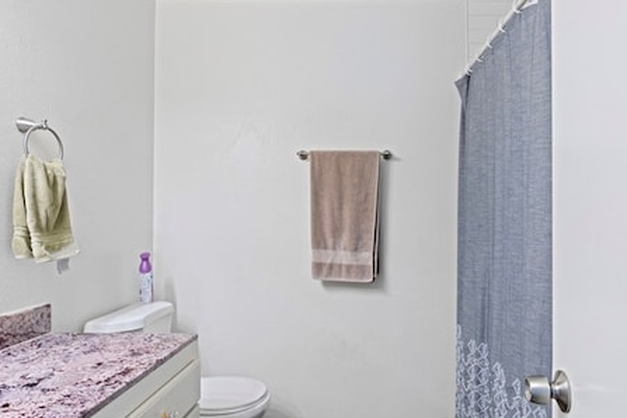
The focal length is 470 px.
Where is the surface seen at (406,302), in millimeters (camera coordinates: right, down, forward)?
(476, 477, 2337)

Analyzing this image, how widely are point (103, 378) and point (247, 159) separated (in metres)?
1.46

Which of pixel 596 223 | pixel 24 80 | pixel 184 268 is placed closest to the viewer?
pixel 596 223

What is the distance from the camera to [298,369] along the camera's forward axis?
7.86 feet

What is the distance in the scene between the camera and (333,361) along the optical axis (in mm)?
2379

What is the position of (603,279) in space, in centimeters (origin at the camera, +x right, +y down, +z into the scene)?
(37, 9, 57)

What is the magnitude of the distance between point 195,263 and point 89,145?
2.60 ft

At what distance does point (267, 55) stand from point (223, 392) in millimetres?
1635

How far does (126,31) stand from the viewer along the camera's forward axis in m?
2.25

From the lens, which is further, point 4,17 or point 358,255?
point 358,255

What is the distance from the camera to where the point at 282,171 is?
243 centimetres

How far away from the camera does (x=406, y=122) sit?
2.35 meters

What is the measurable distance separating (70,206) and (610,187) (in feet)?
5.87

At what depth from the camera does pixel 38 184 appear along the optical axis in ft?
4.94

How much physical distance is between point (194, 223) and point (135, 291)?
43cm

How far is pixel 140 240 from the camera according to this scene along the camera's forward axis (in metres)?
2.37

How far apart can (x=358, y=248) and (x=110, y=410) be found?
1.42 metres

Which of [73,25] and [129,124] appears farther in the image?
[129,124]

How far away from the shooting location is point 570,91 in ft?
2.25

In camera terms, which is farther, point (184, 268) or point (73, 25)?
point (184, 268)

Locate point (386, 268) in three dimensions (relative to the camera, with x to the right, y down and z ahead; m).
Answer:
(0.38, 0.31, 2.35)

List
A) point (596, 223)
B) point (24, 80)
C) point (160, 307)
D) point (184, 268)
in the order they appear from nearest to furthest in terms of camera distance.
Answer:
point (596, 223) < point (24, 80) < point (160, 307) < point (184, 268)

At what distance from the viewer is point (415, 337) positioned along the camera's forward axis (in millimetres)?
2326
